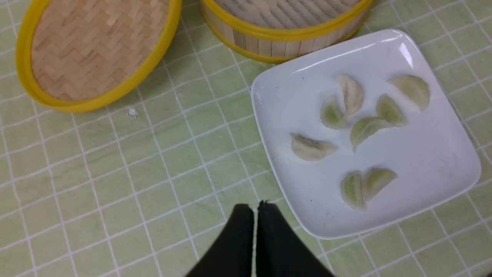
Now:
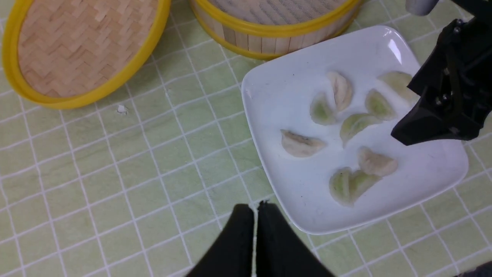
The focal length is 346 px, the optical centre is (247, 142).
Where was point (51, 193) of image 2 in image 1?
[63, 196]
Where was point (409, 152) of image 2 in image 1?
[420, 156]
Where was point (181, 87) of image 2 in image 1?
[191, 90]
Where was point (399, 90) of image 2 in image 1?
[409, 94]
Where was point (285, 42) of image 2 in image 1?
[295, 46]
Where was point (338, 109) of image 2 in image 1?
[348, 113]
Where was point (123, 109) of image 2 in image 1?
[134, 112]
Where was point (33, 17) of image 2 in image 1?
[46, 22]
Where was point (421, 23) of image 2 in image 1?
[432, 27]
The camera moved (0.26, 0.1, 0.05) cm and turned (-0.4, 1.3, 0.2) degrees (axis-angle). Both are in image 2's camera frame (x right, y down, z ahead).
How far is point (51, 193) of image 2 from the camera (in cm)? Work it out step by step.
Same point in image 1: (63, 196)
Lens distortion: small
Corrected for the turn = (63, 196) rotated by (0.4, -1.3, -0.2) degrees = (53, 195)
Shift in x = 53 - 51 = 2 px, too small to triangulate
Depth ≈ 44.5 cm
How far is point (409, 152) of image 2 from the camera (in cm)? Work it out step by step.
Same point in image 1: (420, 156)
Lens distortion: small
Corrected for the turn = (420, 156) rotated by (0.4, -1.3, -0.2) degrees = (410, 153)
Shift in x = 410 - 409 = 1 px, too small to triangulate
Depth ≈ 43.9 cm
